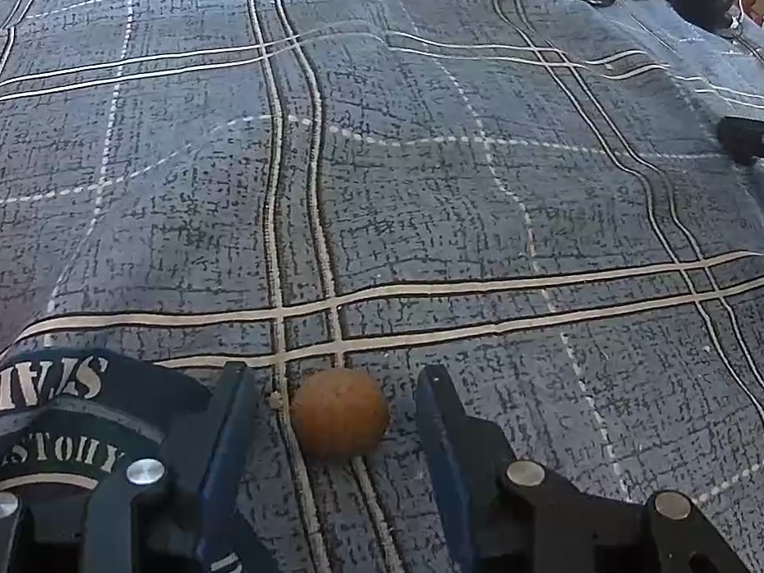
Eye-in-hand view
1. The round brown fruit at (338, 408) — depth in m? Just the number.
0.108
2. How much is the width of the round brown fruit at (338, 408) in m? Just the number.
0.022
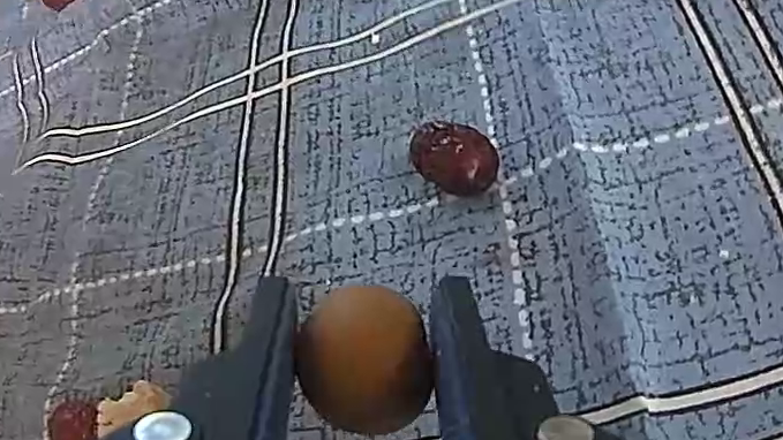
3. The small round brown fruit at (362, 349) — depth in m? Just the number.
0.108
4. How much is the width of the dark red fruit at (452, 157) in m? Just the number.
0.023
